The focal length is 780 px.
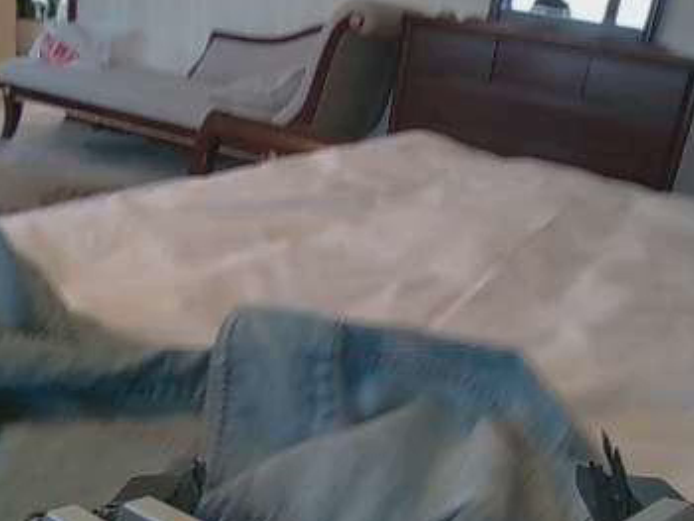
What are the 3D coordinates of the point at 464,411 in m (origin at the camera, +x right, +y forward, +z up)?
(0.067, 0.440, -0.086)

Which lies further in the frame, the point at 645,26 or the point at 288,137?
the point at 645,26

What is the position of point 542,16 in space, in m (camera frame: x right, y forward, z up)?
(0.838, 3.368, 1.046)

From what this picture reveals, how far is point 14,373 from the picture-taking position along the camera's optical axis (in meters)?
0.452

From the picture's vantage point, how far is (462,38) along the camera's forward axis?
3.079 m

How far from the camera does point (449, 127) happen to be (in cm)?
316.4

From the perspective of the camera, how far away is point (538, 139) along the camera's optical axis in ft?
9.955

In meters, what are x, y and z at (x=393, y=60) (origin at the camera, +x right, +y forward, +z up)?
(0.202, 3.414, 0.868)

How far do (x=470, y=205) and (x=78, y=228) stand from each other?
0.592m

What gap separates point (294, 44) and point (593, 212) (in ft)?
9.049

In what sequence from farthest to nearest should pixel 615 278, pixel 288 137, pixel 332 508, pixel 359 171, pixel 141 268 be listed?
pixel 288 137 > pixel 359 171 > pixel 615 278 > pixel 141 268 > pixel 332 508

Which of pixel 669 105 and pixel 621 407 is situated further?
pixel 669 105

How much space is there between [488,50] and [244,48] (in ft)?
4.443

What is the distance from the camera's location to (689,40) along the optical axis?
3.183 meters

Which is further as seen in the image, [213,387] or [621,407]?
[621,407]

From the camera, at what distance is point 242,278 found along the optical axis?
0.706 metres

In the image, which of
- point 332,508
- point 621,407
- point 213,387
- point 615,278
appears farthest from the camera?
point 615,278

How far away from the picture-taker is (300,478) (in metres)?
0.391

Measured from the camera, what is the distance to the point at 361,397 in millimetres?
448

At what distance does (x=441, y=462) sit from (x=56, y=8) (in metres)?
5.925

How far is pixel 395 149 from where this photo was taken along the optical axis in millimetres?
1456

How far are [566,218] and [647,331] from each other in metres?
0.439
